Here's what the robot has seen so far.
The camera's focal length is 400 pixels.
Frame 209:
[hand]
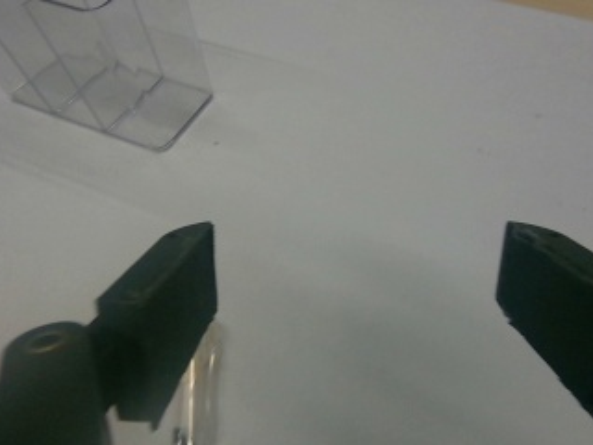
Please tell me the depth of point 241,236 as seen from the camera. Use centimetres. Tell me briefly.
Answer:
About 20.6 cm from the camera.
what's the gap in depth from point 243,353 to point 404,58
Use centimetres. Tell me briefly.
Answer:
The gap is 10.3 cm.
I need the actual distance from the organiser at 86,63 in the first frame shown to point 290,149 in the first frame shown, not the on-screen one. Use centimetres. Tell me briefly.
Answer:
11.0 cm
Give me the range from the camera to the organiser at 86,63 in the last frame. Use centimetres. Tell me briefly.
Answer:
Somewhere near 20.1 cm.
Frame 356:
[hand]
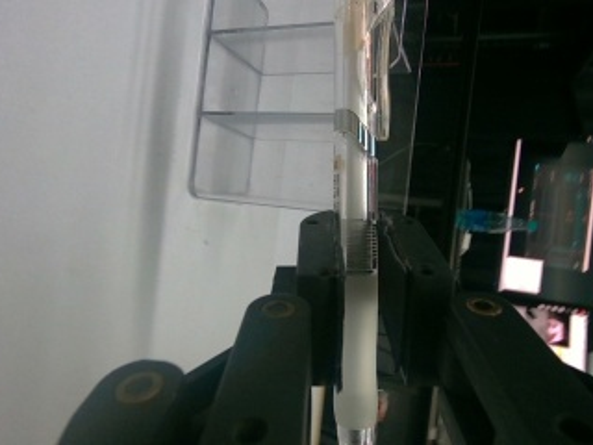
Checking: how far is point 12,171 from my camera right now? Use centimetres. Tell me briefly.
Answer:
The depth is 13.2 cm.
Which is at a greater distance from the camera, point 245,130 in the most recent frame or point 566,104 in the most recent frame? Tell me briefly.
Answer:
Point 566,104 in the most recent frame is the more distant one.
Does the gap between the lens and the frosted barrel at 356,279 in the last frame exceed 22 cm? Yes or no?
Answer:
No.
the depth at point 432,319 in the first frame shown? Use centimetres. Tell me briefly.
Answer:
Estimated at 17.6 cm.
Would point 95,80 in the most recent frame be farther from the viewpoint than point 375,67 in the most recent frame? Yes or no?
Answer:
Yes.
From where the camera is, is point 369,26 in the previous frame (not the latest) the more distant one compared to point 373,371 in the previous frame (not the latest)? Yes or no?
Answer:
Yes.
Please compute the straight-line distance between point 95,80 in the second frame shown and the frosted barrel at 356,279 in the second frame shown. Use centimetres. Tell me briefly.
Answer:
I get 12.8 cm.
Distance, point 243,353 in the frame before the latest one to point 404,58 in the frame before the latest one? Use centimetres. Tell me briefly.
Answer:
About 22.2 cm apart.
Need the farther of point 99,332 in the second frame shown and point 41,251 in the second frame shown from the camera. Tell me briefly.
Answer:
Point 99,332 in the second frame shown sits farther back.
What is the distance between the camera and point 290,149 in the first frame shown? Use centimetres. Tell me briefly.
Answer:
About 23.7 cm from the camera.
